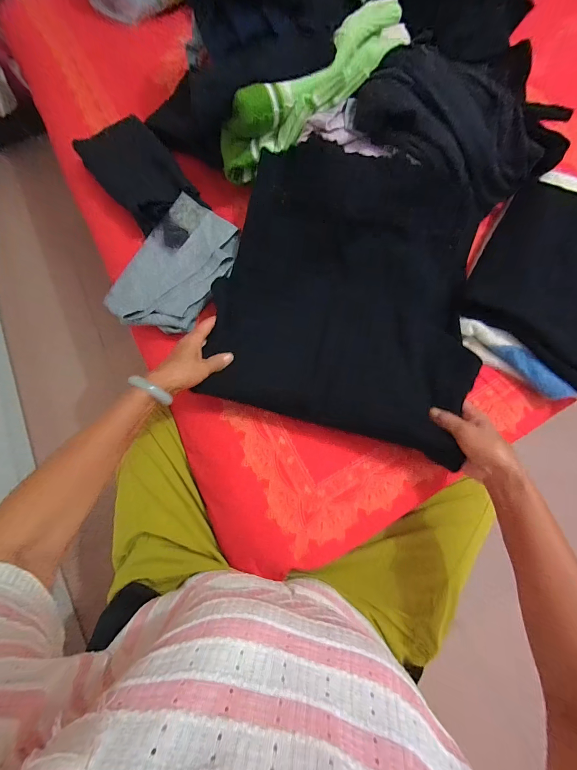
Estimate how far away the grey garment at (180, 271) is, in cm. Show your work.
Edge pixels: (208, 208), (130, 325)
Actual size ≈ 25.2 cm
Apparent size = √((208 - 130)² + (325 - 208)²) = 141 px
Focal length ≈ 300 px
Depth = focal length · actual size / apparent size = 300 · 25.2 / 141 = 53.6 cm
